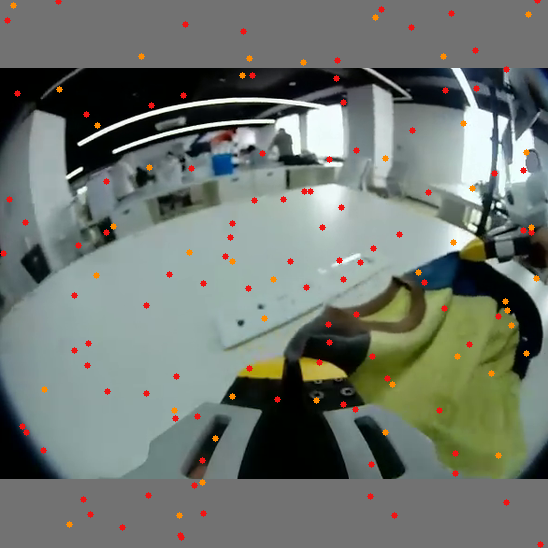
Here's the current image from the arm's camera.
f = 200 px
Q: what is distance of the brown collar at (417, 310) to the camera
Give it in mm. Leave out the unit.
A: 171
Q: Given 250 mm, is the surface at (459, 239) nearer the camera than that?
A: nope
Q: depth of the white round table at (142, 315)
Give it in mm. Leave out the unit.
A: 242
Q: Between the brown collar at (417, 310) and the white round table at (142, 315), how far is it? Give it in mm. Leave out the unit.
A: 357
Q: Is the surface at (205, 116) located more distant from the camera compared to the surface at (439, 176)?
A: yep
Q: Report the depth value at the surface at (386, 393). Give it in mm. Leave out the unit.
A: 119
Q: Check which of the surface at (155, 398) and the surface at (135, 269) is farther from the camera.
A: surface at (135, 269)
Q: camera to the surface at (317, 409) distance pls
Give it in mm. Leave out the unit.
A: 60
